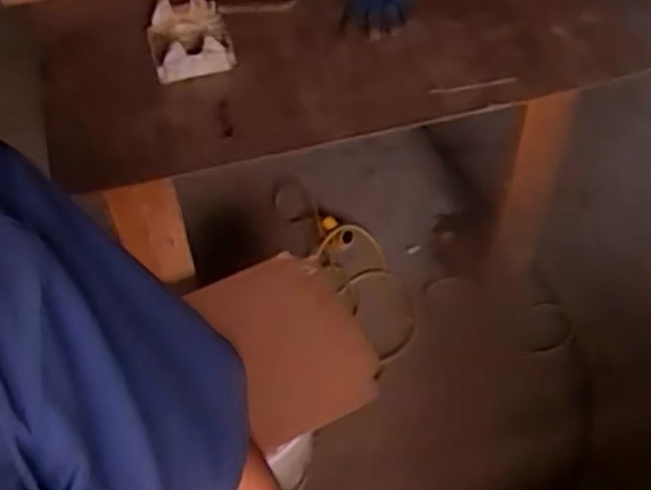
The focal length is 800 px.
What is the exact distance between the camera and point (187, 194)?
71.85 inches

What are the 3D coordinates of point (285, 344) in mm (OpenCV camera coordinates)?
(-64, 157, 1261)

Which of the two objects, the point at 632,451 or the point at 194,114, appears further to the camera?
the point at 632,451

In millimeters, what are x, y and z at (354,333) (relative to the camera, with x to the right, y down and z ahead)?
(47, 143, 1288)

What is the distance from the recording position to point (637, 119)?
1.923 metres

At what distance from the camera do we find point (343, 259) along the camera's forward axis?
5.858 ft

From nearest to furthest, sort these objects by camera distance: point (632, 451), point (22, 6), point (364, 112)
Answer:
point (364, 112) → point (22, 6) → point (632, 451)

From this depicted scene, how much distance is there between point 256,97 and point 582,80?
42.1 cm

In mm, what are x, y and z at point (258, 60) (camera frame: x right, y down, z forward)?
(-90, -249, 1081)

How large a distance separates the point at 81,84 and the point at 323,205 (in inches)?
31.64

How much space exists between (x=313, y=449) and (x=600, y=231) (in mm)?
823

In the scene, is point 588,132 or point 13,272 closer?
point 13,272

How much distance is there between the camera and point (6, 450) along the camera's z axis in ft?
0.892

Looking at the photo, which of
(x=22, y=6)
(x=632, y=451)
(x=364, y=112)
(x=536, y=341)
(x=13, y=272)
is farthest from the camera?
(x=536, y=341)

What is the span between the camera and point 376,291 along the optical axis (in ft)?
5.671

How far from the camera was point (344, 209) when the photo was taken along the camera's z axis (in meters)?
1.848

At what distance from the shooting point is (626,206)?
1804 mm

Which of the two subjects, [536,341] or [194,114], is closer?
[194,114]

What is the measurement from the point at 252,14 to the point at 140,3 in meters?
0.178

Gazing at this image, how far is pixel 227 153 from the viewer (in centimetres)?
100.5

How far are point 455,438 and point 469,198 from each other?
0.585 m

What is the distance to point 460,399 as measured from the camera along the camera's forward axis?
1.542 m

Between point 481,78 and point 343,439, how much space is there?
0.731 m
